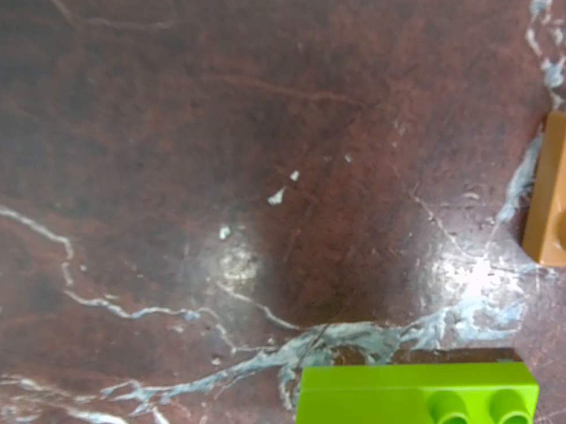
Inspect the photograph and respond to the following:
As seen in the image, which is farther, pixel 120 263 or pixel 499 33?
pixel 120 263

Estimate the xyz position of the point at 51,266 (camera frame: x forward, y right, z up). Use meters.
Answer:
(0.106, -0.054, -0.013)

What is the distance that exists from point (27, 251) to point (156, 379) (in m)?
0.04

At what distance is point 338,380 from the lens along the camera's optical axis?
9.8 centimetres

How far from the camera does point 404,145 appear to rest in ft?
0.28

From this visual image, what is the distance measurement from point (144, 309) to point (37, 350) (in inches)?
1.24

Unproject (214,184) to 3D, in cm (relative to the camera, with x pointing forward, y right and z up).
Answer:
(9.4, -1.5, 0.6)

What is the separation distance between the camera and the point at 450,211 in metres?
0.09

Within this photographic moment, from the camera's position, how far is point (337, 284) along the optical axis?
0.10 metres

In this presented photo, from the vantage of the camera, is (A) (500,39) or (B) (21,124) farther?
(B) (21,124)

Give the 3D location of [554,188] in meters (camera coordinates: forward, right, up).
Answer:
(0.073, 0.058, 0.005)

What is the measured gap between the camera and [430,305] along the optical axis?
0.312 ft

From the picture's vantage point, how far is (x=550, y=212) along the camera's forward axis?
74 millimetres

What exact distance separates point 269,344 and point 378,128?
0.06m

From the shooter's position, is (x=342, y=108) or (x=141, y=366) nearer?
(x=342, y=108)

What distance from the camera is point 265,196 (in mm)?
93

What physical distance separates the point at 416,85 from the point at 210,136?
4.6cm

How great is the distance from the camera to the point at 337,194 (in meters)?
0.09

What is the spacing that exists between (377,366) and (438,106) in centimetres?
6.5

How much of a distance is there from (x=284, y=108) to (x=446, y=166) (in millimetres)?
39

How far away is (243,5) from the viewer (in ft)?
0.27
